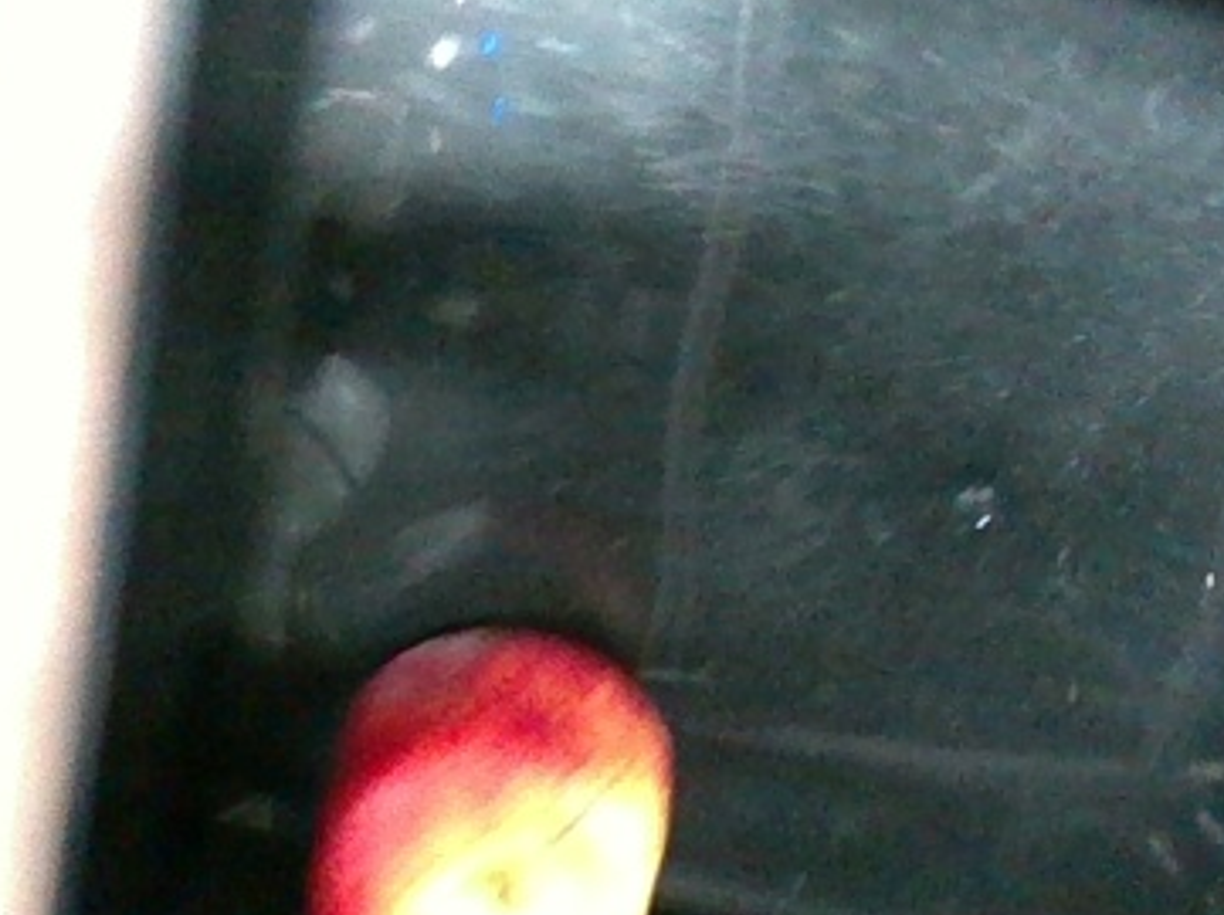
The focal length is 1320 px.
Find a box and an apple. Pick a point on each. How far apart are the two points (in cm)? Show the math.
Box: at (988, 384), depth ≈ 26.6 cm
Apple: at (489, 831), depth ≈ 23.0 cm
Offset across the image ≈ 13.1 cm
Depth offset = 26.6 - 23.0 = 3.6 cm
Total distance = √(offset across the image² + depth offset²) = √(13.1² + 3.6²) = 13.6 cm
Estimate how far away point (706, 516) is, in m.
0.278
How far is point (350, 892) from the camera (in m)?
0.233
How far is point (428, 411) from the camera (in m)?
0.270
